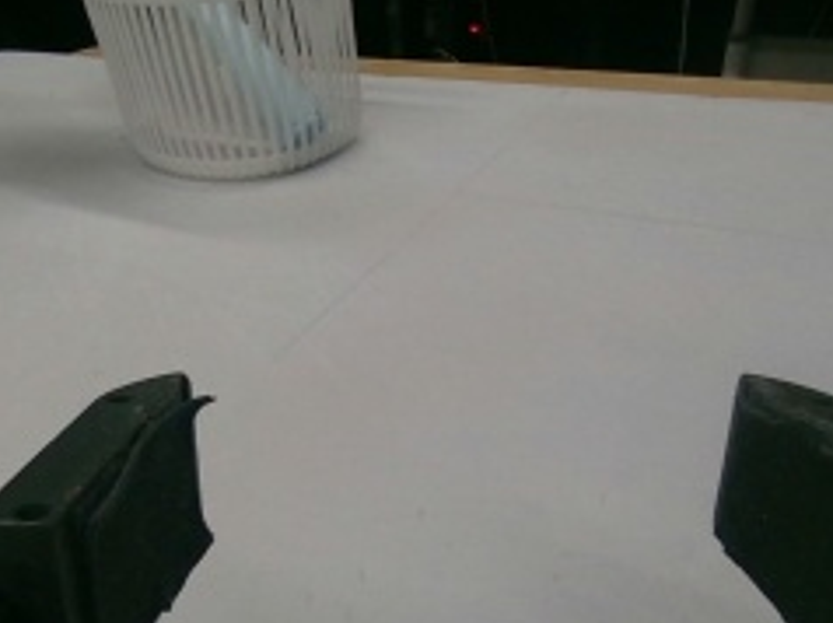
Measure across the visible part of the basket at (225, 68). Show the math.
Real span ≈ 11.6 cm
Edge pixels: (113, 80), (358, 80)
Span in the image = 358 − 113 = 245 px
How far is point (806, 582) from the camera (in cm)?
8.5
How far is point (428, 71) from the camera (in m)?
0.527
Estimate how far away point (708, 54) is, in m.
1.467
